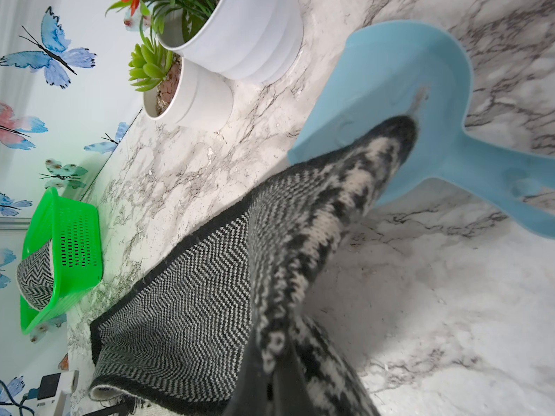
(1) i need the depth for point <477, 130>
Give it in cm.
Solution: 17.9 cm
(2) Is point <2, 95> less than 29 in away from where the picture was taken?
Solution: Yep
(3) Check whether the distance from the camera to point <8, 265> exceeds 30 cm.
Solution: Yep
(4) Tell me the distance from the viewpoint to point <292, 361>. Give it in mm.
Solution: 75 mm
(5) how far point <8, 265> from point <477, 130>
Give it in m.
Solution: 1.113 m
